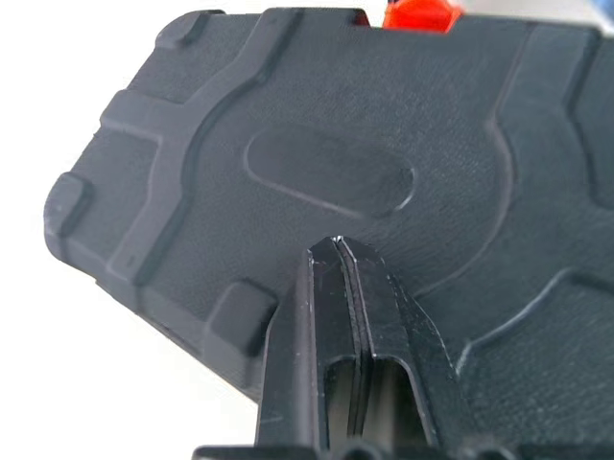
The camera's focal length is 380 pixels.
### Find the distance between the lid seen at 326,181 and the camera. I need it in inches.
4.6

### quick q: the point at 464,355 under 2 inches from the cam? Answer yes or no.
no

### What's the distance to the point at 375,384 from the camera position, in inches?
2.4

